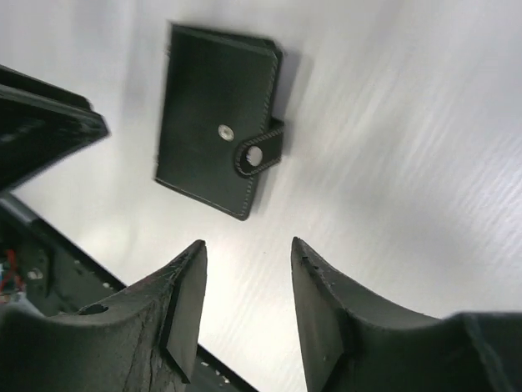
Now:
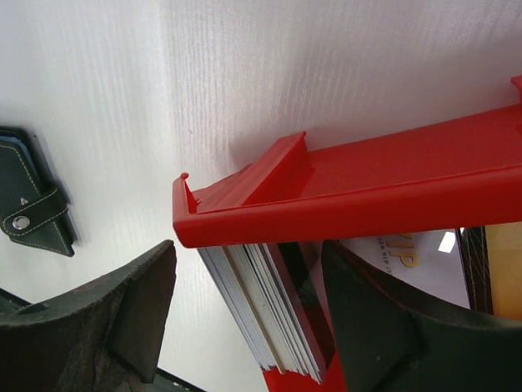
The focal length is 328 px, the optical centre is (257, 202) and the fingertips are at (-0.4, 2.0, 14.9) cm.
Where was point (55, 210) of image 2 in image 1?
[271, 156]
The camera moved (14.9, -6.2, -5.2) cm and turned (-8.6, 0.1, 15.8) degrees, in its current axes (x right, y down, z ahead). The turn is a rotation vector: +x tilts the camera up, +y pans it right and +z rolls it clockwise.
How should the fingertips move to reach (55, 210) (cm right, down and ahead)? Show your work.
In image 1: (271, 156)
Lens distortion: small
Without the rotation = (271, 156) rotated by (8.6, -0.1, -15.8) degrees = (250, 103)
Parallax in x = 250 − 55 = 195 px
Pixels from centre = 250 − 257 = -7 px
Depth = (focal length × move right − pixels from centre × move ahead) / parallax = (328 × 14.9 − (-7) × (-5.2)) / 195 = (4887.2 − 36.4) / 195 = 4850.8 / 195 = 24.9 cm
Right of the camera ≈ -15.6 cm
Down from the camera ≈ 0.6 cm
Offset = (right, down, depth) − fingertips = (-15.6, 0.6, 24.9) − (-0.4, 2.0, 14.9) = (-15.2, -1.4, 10.0) cm
Would closing now pinch that exact spot? no
